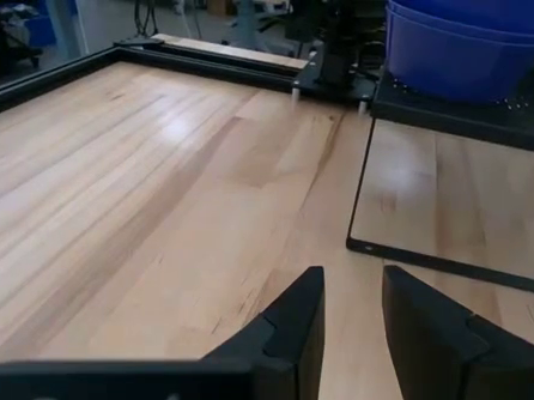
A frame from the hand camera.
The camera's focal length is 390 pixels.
* **finger alignment to the solid blue bowl at (480,17):** 0.09 m to the right / 0.09 m up
* **the solid blue bowl at (480,17) ahead of fingertips along the approach axis:** 0.18 m
